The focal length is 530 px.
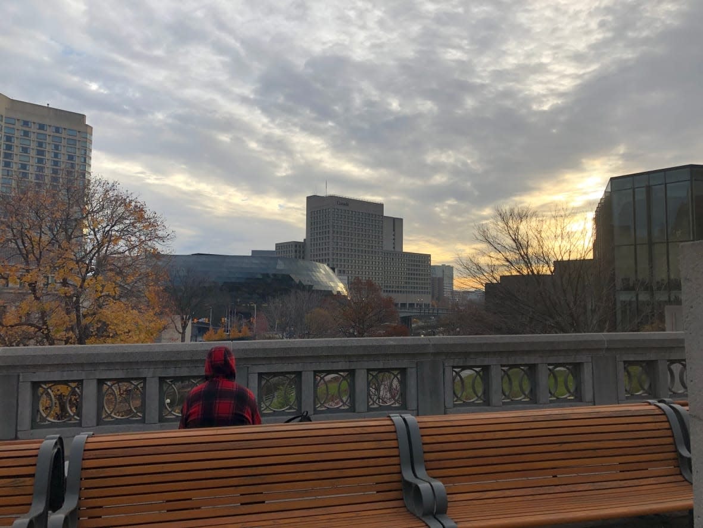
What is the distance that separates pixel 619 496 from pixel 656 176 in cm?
3401

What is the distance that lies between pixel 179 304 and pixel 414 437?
195 ft

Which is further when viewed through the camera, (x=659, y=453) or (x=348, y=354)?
(x=348, y=354)

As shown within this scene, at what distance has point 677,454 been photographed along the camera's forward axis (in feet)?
13.0

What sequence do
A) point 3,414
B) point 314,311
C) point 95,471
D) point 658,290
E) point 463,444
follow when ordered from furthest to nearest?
1. point 314,311
2. point 658,290
3. point 3,414
4. point 463,444
5. point 95,471

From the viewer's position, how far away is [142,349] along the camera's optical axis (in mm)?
5168

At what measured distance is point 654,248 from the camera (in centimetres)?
3162

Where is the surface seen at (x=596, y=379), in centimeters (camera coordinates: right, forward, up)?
(296, 642, -140)

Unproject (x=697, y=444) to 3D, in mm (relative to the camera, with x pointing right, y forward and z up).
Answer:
(1563, 2400, -813)

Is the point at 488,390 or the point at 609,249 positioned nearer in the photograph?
the point at 488,390

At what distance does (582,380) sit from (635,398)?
79cm

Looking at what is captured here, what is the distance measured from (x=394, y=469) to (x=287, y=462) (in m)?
0.70

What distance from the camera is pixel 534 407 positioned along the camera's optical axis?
20.2ft

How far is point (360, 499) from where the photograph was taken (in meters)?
3.33

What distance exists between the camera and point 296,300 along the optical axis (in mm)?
68312

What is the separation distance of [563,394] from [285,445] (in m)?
5.07

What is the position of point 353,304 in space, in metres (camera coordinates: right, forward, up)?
(0.22, 57.22, -4.36)

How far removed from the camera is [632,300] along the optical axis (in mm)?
29203

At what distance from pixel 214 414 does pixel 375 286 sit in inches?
2427

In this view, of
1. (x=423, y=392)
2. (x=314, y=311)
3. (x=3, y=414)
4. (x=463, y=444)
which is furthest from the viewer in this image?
(x=314, y=311)

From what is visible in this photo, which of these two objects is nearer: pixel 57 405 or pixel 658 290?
pixel 57 405

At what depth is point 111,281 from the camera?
21.4 metres

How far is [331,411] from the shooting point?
222 inches
